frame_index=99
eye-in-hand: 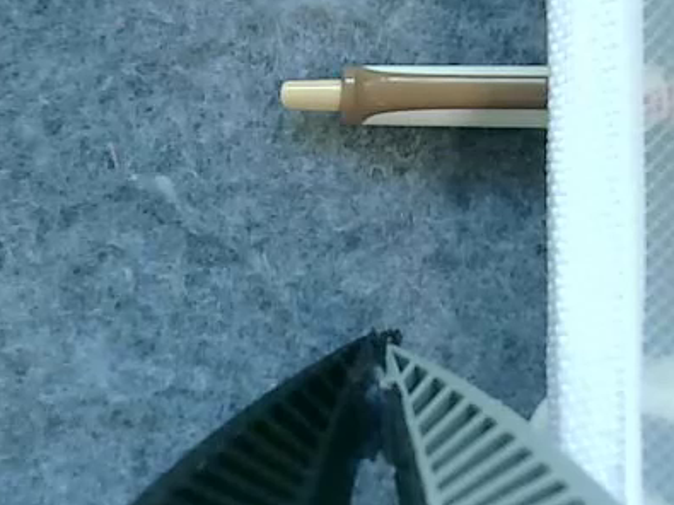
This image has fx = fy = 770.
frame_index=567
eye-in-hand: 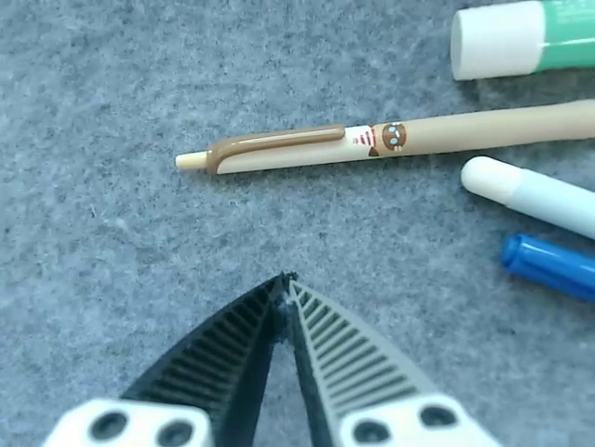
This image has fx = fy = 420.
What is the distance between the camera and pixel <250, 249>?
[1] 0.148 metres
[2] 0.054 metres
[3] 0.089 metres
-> 1
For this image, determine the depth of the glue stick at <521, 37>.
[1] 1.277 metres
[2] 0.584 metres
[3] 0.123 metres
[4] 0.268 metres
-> 3
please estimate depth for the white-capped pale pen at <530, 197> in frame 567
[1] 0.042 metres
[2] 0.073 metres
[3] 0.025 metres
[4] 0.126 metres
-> 4
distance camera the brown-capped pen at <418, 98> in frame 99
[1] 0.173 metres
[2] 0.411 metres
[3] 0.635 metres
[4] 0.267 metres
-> 1
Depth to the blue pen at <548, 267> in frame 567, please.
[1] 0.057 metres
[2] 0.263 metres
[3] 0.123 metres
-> 3
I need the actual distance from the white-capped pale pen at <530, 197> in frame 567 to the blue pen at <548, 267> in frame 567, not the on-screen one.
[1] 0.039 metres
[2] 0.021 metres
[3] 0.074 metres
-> 2
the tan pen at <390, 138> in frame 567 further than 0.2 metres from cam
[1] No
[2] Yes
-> 1
